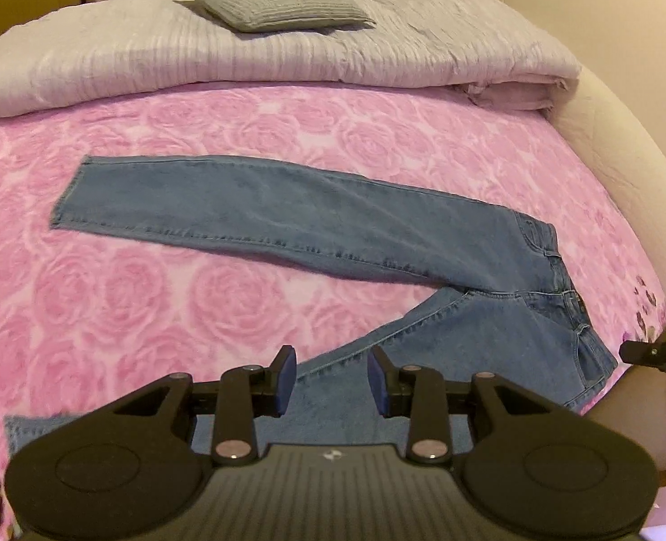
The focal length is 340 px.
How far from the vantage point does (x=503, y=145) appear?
0.756 metres

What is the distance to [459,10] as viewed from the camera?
759mm

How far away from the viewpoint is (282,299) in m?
0.411

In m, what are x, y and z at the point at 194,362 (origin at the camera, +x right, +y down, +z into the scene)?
(-0.154, 0.101, 0.343)

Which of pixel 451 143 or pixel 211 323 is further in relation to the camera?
pixel 451 143

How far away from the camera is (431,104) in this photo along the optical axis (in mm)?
761

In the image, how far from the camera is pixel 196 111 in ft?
1.828

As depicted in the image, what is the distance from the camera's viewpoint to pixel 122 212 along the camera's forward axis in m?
0.418

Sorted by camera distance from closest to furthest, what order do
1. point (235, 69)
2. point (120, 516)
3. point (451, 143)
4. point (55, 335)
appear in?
1. point (120, 516)
2. point (55, 335)
3. point (235, 69)
4. point (451, 143)

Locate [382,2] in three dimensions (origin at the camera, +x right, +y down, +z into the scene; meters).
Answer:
(0.162, -0.889, 0.846)

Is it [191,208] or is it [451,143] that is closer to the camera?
[191,208]

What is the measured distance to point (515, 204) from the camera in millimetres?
639

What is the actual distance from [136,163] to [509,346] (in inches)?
25.36

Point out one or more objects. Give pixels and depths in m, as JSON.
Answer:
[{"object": "pink rose-patterned bed", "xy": [159, 300], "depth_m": 0.371}]

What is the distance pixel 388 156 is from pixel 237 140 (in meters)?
0.280

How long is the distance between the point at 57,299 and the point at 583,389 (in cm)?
78.7

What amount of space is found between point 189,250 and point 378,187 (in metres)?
0.316

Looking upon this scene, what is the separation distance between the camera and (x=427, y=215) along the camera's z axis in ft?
1.776
